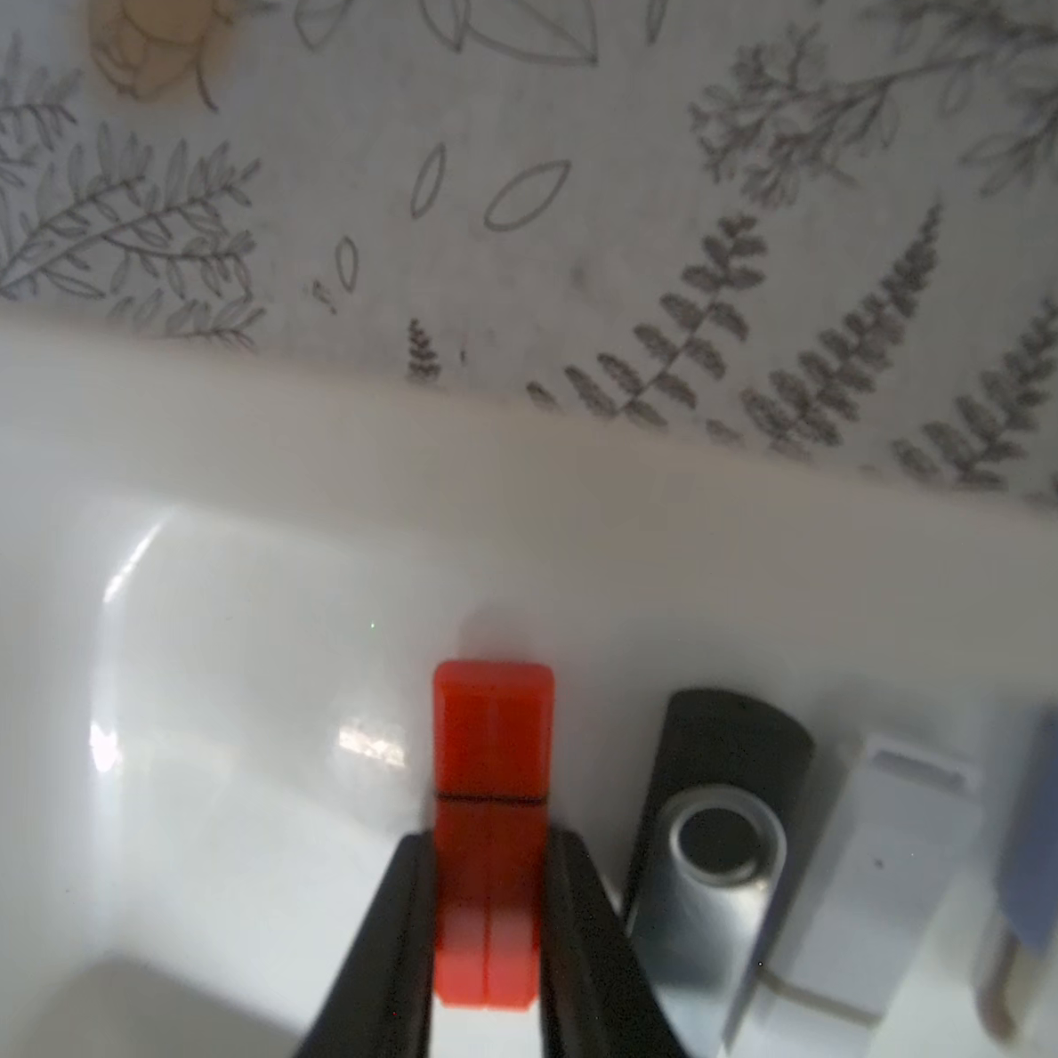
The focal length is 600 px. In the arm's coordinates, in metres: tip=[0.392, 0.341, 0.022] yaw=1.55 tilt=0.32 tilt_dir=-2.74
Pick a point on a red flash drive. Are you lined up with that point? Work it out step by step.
Red flash drive: pixel (493, 704)
Where the gripper would land: (491, 864)
Gap right in the image ≈ 0.000 m
Gap up in the image ≈ 0.028 m
Image right, in the arm's axes = (cos(yaw), sin(yaw)) = (cos(1.55), sin(1.55)) = (0.021, 1.000)
Image up, in the arm's axes = (-sin(yaw), cos(yaw)) = (-1.000, 0.021)
Move = gap right × image right + gap up × image up = 0.000 × (0.021, 1.000) + 0.028 × (-1.000, 0.021) = (-0.028, 0.001) m
Goal = tip + move = (0.392, 0.341) + (-0.028, 0.001) = (0.364, 0.342) m
Length of the move = √((-0.028)² + 0.001²) = 0.028 m
Lined up (within 0.02 m)? 0.028 ≥ 0.02, so no
